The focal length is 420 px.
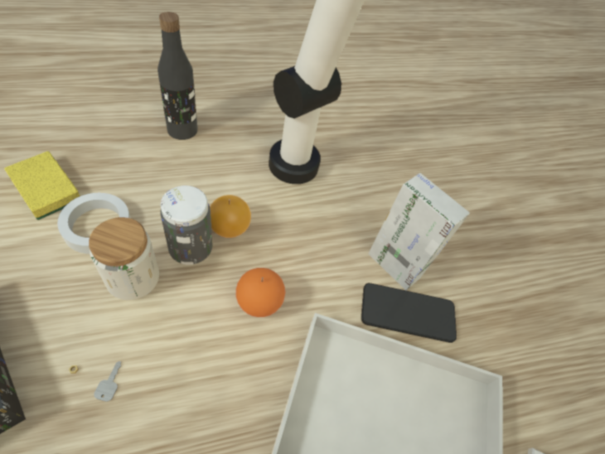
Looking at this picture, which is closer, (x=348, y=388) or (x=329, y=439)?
(x=329, y=439)

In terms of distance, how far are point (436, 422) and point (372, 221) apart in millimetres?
342

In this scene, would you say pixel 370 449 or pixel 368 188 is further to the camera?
pixel 368 188

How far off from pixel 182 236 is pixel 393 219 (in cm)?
30.9

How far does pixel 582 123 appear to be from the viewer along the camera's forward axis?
1.040m

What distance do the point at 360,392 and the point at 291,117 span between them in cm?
42.7

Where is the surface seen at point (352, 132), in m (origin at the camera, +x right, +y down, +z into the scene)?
(0.107, -0.203, 0.900)

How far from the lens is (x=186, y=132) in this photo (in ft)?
2.644

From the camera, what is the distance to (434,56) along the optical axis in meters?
1.126

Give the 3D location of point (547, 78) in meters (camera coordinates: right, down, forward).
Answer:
(0.663, -0.404, 1.141)

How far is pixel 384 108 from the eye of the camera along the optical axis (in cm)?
96.6

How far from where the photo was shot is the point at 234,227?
65.9cm

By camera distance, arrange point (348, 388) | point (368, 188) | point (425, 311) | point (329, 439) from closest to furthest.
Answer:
point (329, 439) < point (348, 388) < point (425, 311) < point (368, 188)

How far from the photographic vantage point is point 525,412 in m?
0.602

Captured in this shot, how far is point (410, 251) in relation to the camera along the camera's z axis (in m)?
0.633

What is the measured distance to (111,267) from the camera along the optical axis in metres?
0.538

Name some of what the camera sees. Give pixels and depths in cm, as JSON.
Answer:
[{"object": "sponge", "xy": [42, 184], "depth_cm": 68.0}, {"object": "box", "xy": [416, 230], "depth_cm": 60.1}, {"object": "jar", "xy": [186, 224], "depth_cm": 57.5}]

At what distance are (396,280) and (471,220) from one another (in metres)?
0.220
